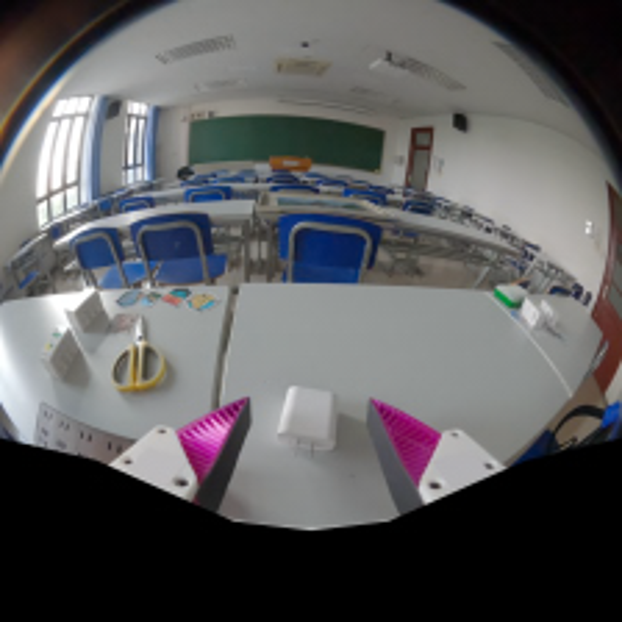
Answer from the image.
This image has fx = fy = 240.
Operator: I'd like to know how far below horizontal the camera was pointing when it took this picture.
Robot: 35 deg
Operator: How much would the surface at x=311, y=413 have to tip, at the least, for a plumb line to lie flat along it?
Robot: 86 deg
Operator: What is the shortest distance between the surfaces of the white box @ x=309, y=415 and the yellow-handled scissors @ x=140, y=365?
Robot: 14.9 cm
